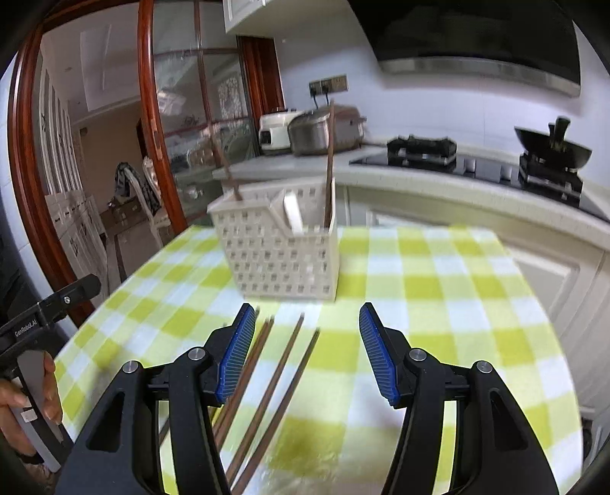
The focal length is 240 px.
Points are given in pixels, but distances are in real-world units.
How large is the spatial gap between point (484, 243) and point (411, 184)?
0.211 m

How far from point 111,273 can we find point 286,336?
3028mm

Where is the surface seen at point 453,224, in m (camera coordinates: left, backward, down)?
(-0.341, -0.467, -0.063)

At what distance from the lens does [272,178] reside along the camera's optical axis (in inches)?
32.03

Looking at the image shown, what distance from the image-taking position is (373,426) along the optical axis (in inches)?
6.35

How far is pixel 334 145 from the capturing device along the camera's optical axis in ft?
2.889

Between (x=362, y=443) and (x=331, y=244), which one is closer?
(x=362, y=443)

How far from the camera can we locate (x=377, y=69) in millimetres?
840

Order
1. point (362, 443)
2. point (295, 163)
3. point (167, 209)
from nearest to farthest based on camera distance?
1. point (362, 443)
2. point (295, 163)
3. point (167, 209)

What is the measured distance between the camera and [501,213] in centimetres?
36.4

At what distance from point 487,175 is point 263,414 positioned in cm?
64.8

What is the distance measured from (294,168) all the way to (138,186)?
1837mm

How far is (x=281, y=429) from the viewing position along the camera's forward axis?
17.0 cm

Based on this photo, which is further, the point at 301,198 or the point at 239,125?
the point at 239,125

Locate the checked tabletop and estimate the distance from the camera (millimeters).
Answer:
(438, 289), 299 millimeters

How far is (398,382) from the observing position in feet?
0.210

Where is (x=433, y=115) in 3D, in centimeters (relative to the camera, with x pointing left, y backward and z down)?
(-56.1, -80.1, -60.3)

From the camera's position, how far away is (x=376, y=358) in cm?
8.4
